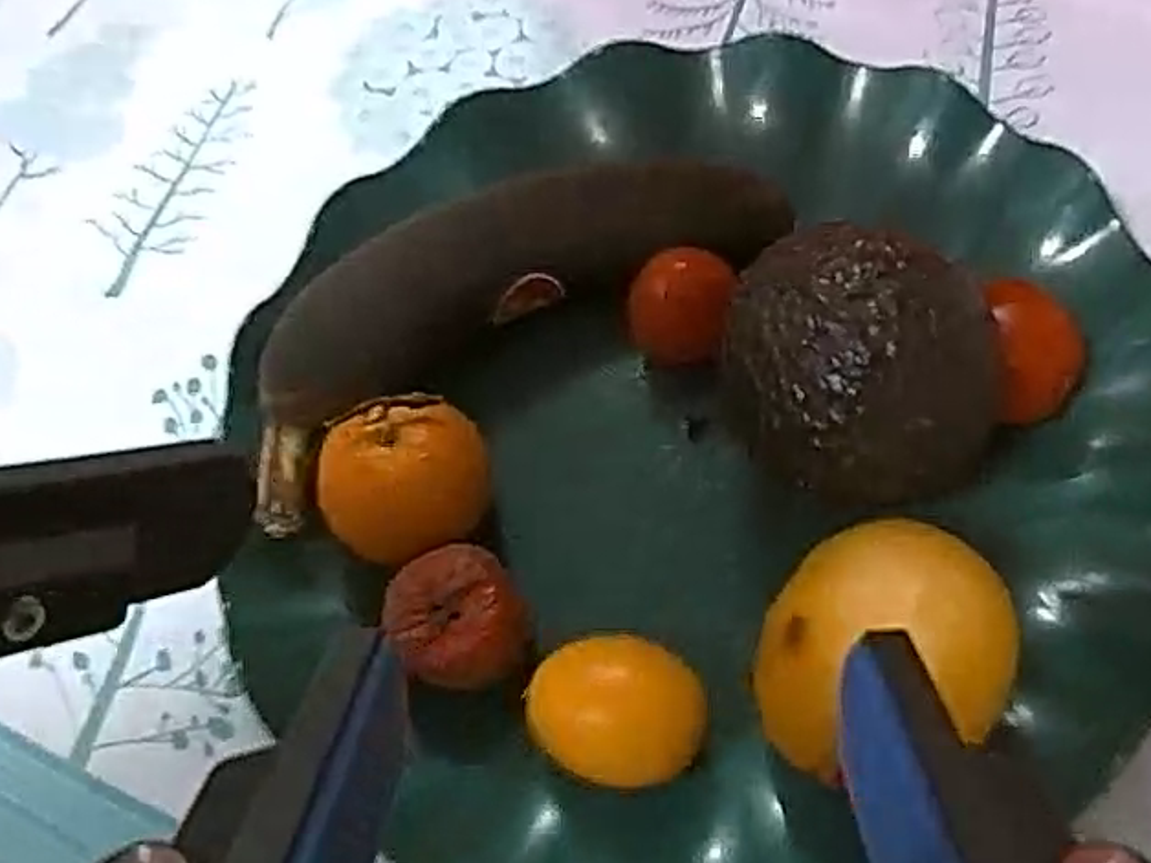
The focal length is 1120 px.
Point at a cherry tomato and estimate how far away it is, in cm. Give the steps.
Position in the image: (1038, 332)
Endpoints: (1031, 281), (1045, 418)
Size in the image = √((1045 − 1031)² + (418 − 281)²) = 138 px
Real size ≈ 3.2 cm
Distance = focal length × real size ÷ size in the image = 1120 × 3.2 ÷ 138 = 26.0 cm
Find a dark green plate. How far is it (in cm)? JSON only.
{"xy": [631, 523], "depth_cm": 26.0}
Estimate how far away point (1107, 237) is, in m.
0.265
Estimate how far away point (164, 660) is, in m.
0.260
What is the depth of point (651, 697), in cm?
21.3
